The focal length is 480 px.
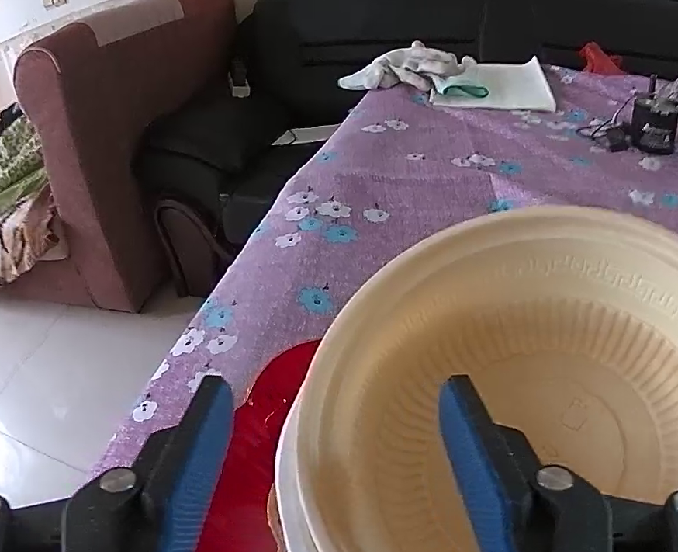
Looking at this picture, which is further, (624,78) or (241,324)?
(624,78)

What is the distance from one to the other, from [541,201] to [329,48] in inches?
54.14

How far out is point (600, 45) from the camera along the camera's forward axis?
1268mm

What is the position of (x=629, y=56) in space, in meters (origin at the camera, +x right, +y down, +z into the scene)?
(0.968, -0.720, 1.247)

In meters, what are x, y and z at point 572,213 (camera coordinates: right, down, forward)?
(0.081, -0.021, 0.150)

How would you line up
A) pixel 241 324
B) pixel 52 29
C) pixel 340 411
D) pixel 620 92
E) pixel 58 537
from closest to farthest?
1. pixel 58 537
2. pixel 340 411
3. pixel 241 324
4. pixel 620 92
5. pixel 52 29

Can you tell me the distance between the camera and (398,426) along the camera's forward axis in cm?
14.5

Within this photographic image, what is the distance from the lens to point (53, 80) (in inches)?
38.23

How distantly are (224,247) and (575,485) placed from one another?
1.376 metres

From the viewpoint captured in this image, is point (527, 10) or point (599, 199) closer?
point (599, 199)

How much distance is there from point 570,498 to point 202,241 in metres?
1.417

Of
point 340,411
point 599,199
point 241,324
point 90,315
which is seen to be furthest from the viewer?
point 90,315

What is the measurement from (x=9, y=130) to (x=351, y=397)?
236.6 cm

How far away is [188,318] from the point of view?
1.468m

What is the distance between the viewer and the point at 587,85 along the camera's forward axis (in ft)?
2.008

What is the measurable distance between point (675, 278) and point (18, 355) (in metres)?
1.796

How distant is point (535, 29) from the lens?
4.298 feet

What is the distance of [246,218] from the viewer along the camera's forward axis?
4.209 ft

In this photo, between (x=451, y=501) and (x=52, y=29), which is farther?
(x=52, y=29)

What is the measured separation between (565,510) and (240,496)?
0.141m

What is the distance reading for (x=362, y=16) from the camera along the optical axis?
1.469 meters

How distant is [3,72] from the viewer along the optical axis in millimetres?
2171

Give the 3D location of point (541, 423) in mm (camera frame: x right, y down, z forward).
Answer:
(71, 52, 152)
